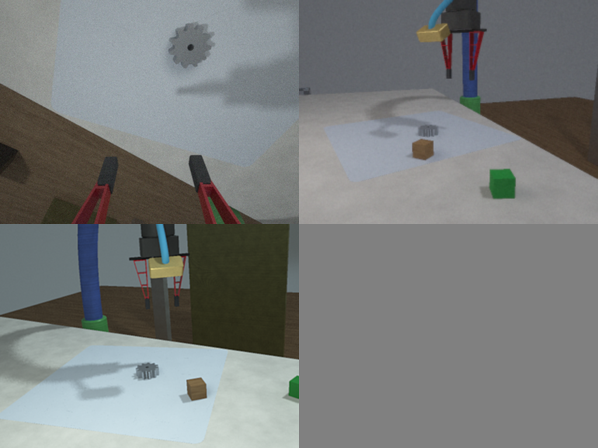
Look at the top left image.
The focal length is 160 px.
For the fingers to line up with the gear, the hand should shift 5 centimeters to the right.
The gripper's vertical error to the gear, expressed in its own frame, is 7 centimeters up.
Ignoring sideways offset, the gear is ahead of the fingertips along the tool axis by 12 centimeters.
